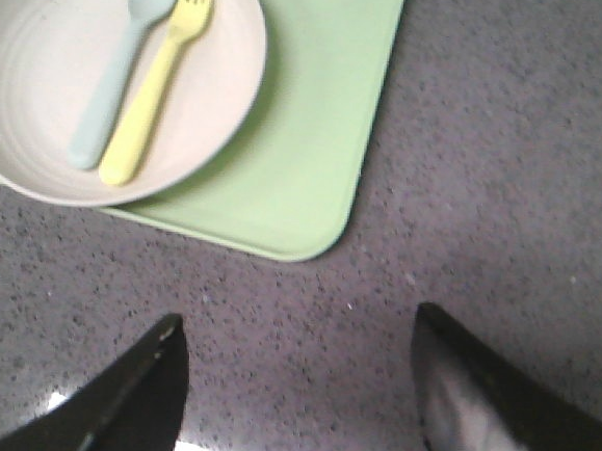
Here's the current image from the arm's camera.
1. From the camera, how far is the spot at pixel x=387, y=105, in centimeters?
32.5 cm
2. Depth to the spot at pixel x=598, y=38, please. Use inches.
12.9 in
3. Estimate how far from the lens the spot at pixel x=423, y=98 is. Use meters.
0.325 m
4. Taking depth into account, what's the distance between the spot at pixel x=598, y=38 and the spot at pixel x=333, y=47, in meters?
0.169 m
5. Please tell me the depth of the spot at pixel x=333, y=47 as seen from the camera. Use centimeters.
33.9 cm
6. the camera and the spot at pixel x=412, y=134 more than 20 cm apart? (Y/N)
Y
